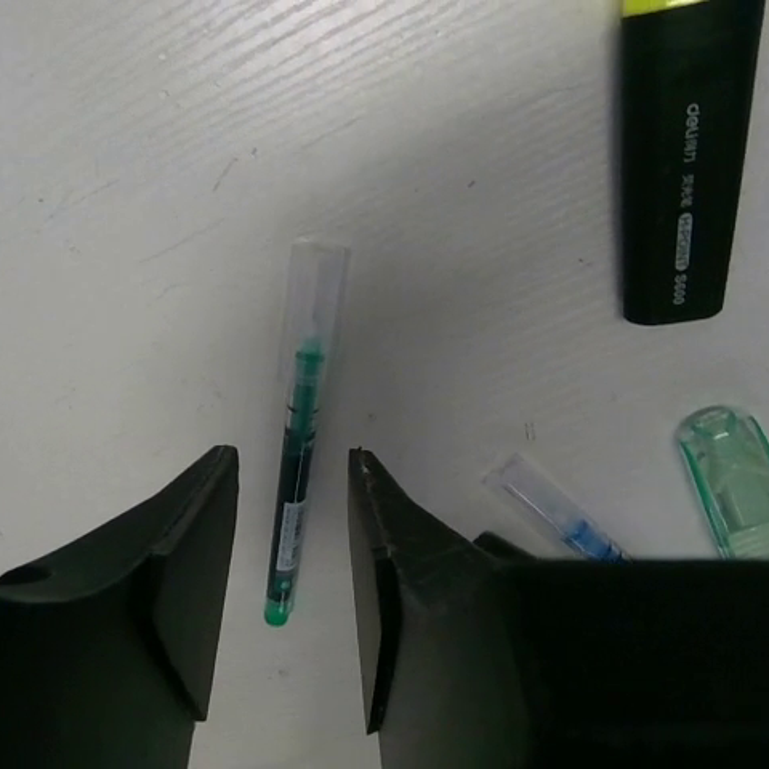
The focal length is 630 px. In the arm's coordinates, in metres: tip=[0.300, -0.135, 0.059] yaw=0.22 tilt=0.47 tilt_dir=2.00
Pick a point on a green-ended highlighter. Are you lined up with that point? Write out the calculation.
Green-ended highlighter: pixel (319, 263)
Where the gripper would land: (314, 379)
Error right in the image ≈ 0.002 m
Error up in the image ≈ 0.035 m
Image right, in the arm's axes = (cos(yaw), sin(yaw)) = (cos(0.22), sin(0.22)) = (0.976, 0.218)
Image up, in the arm's axes = (-sin(yaw), cos(yaw)) = (-0.218, 0.976)
Move = error right · image right + error up · image up = 0.002 · (0.976, 0.218) + 0.035 · (-0.218, 0.976) = (-0.006, 0.035) m
New position = tip + move = (0.300, -0.135) + (-0.006, 0.035) = (0.294, -0.100) m
Distance to move = √((-0.006)² + 0.035²) = 0.036 m
Lined up (within 0.02 m)? 0.036 ≥ 0.02, so no
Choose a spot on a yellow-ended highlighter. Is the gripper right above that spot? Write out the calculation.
Yellow-ended highlighter: pixel (689, 52)
Where the gripper would land: (314, 379)
Error right in the image ≈ 0.082 m
Error up in the image ≈ 0.087 m
Image right, in the arm's axes = (cos(yaw), sin(yaw)) = (cos(0.22), sin(0.22)) = (0.976, 0.218)
Image up, in the arm's axes = (-sin(yaw), cos(yaw)) = (-0.218, 0.976)
Move = error right · image right + error up · image up = 0.082 · (0.976, 0.218) + 0.087 · (-0.218, 0.976) = (0.061, 0.103) m
New position = tip + move = (0.300, -0.135) + (0.061, 0.103) = (0.361, -0.032) m
Distance to move = √(0.061² + 0.103²) = 0.120 m
Lined up (within 0.02 m)? 0.120 ≥ 0.02, so no
